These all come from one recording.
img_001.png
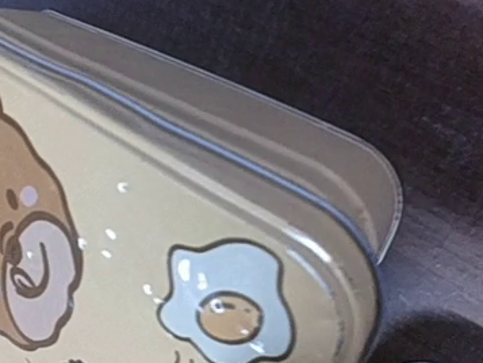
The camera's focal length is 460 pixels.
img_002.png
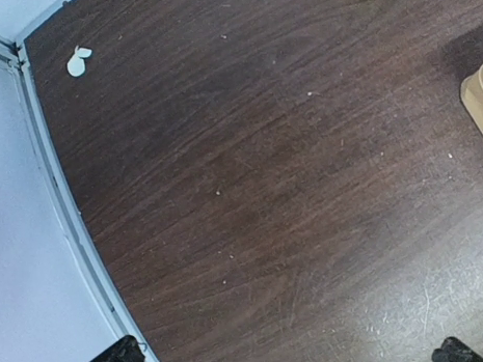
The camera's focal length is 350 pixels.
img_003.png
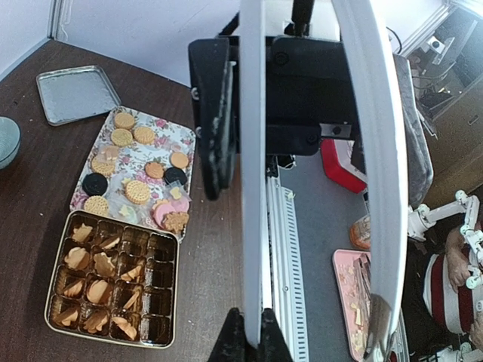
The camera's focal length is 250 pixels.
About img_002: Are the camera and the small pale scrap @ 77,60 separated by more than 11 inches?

yes

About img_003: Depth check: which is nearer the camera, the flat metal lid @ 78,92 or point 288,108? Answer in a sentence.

The closer one is point 288,108.

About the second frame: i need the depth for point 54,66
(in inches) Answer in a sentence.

Its depth is about 15.3 inches.

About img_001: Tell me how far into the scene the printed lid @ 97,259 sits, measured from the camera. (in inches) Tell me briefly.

4.1 inches or so.

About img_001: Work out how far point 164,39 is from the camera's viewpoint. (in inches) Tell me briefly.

Looks like 6.2 inches.

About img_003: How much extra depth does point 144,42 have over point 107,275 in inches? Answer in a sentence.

Depth difference is 13.2 inches.

